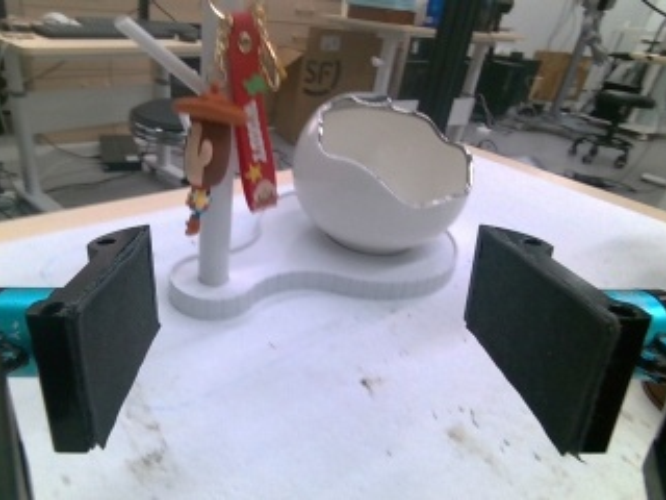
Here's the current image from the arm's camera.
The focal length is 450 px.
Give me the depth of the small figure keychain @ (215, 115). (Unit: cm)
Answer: roughly 20.8 cm
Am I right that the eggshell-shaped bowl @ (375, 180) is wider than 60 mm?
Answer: yes
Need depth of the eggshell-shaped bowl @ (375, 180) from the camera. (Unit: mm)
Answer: roughly 294 mm
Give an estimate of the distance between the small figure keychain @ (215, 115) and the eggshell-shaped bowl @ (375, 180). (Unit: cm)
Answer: roughly 12.8 cm
